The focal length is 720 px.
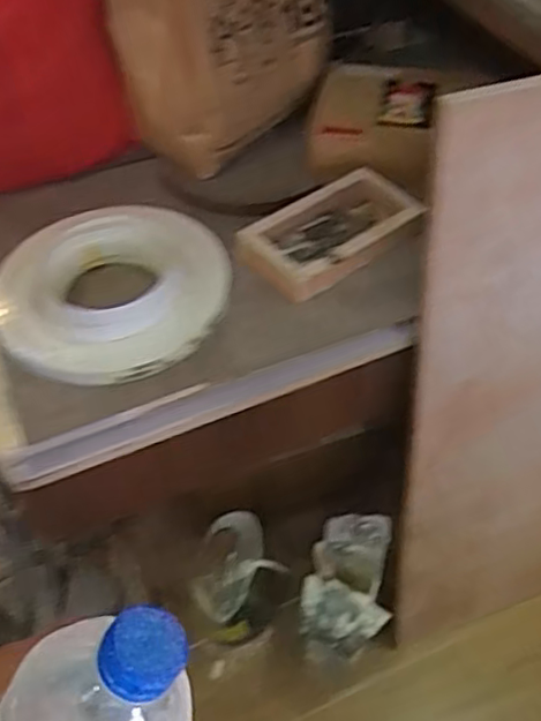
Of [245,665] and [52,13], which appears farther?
[245,665]

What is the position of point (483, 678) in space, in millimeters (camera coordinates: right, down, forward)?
(406, 603, 1368)

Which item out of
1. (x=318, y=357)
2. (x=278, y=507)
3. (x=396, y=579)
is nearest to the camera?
(x=318, y=357)

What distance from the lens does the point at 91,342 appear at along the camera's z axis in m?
0.801

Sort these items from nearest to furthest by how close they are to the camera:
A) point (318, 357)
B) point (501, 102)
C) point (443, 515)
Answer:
point (501, 102) → point (318, 357) → point (443, 515)

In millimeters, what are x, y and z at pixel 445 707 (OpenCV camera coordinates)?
(325, 640, 1332)

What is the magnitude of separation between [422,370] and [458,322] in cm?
8.2

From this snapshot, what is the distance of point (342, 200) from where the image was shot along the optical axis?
3.185ft

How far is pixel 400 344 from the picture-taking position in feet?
3.013

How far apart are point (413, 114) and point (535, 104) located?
1.136 ft

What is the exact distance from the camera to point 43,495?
1.100m

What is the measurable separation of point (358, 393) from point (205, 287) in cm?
27.8

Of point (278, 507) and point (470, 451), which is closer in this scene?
point (470, 451)

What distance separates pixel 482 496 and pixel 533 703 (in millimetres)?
525

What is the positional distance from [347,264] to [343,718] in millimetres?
891

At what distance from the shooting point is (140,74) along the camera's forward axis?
93.8 cm

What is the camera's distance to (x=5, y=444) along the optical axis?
76.0cm

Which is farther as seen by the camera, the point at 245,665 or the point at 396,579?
the point at 245,665

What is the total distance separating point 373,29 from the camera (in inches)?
49.76

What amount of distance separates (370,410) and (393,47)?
732mm

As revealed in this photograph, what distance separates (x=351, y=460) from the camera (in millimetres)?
1503

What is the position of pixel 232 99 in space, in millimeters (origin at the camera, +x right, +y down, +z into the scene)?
(-51, -353, 958)

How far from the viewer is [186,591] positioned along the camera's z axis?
1374 millimetres
